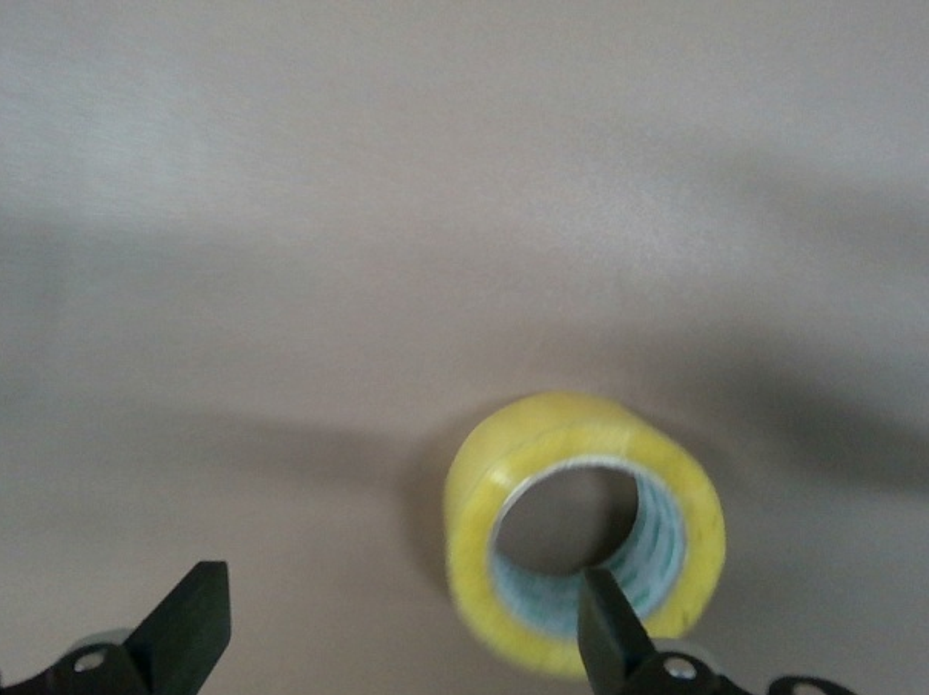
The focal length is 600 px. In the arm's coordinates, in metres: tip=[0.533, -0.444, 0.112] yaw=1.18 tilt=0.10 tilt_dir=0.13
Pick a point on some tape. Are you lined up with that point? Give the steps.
Tape: pixel (518, 609)
Going straight down, the gripper lands at: (408, 469)
Gap right in the image ≈ 0.043 m
Gap up in the image ≈ -0.043 m
Image right, in the arm's axes = (cos(yaw), sin(yaw)) = (cos(1.18), sin(1.18)) = (0.381, 0.925)
Image up, in the arm's axes = (-sin(yaw), cos(yaw)) = (-0.925, 0.381)
Move = gap right * image right + gap up * image up = 0.043 * (0.381, 0.925) + (-0.043) * (-0.925, 0.381) = (0.056, 0.023) m
New position = tip + move = (0.533, -0.444) + (0.056, 0.023) = (0.589, -0.421) m
Length of the move = sqrt(0.056^2 + 0.023^2) = 0.061 m
Lined up (within 0.02 m)? 0.061 >= 0.02, so no
